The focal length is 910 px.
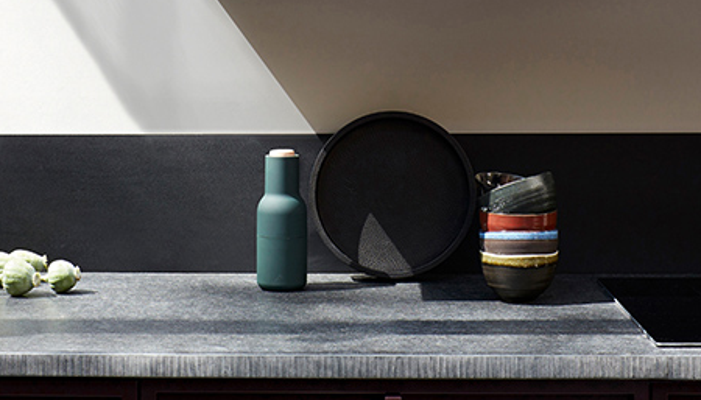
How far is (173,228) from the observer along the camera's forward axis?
6.77 ft

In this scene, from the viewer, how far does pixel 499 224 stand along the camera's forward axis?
1687 millimetres

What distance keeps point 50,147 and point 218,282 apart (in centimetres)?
50

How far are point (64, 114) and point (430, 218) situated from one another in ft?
2.83

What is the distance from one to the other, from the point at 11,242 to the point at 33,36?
0.47 m

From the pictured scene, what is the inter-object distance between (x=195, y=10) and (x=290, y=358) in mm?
1017

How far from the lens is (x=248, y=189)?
2062mm

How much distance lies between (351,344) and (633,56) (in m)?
1.07

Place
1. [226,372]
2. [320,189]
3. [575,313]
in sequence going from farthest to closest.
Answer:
[320,189]
[575,313]
[226,372]

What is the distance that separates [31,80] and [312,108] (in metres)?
0.64

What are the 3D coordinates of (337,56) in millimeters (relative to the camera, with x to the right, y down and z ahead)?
(-30, -323, 2062)

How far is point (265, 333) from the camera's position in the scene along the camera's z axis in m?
1.47

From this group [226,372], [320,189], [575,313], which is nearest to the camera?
[226,372]

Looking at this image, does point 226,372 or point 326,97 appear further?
point 326,97

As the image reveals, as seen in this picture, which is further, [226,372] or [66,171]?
[66,171]

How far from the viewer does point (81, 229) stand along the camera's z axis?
207 centimetres

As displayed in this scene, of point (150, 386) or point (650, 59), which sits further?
point (650, 59)

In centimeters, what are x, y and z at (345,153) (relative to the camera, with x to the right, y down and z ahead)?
(-1, -10, 203)

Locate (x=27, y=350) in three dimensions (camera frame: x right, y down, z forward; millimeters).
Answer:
(-481, 225, 1344)

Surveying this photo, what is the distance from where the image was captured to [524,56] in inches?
81.2

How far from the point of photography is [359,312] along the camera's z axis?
166 cm

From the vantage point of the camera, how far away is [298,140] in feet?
6.77

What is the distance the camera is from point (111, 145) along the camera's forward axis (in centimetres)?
206
